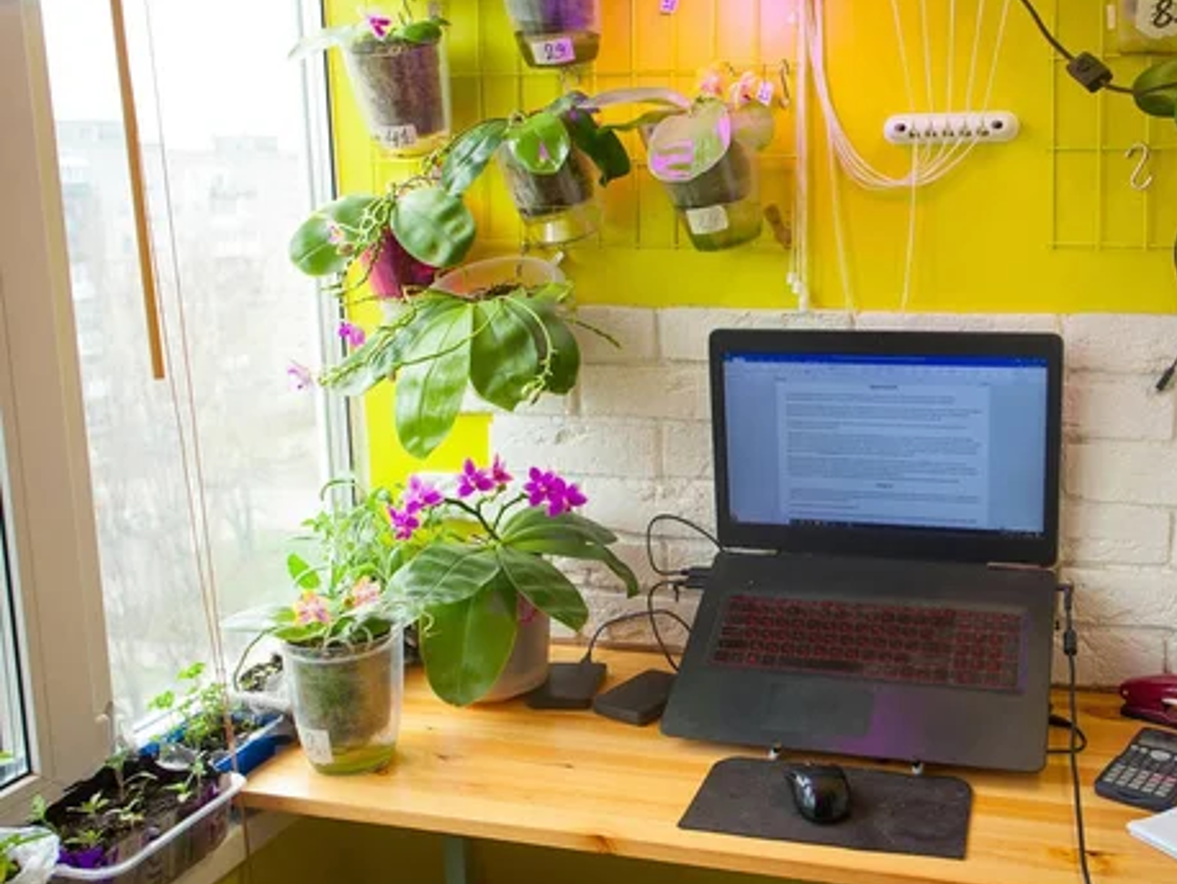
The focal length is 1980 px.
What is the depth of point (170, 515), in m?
2.08
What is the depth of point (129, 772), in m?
1.91
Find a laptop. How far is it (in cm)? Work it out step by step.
Position in the image: (880, 546)
Opposite edges: (849, 751), (916, 335)
Size in the image = sqrt((916 - 849)^2 + (751 - 335)^2) = 421 px
True size ≈ 44.8 cm
Depth = focal length * true size / size in the image = 1980 * 44.8 / 421 = 210.7 cm
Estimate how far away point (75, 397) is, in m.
1.92
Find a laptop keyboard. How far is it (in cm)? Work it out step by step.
Position in the image: (872, 641)
Opposite edges: (720, 630), (1016, 651)
Size in the image = sqrt((1016 - 720)^2 + (651 - 630)^2) = 297 px
True size ≈ 31.1 cm
Depth = focal length * true size / size in the image = 1980 * 31.1 / 297 = 207.3 cm
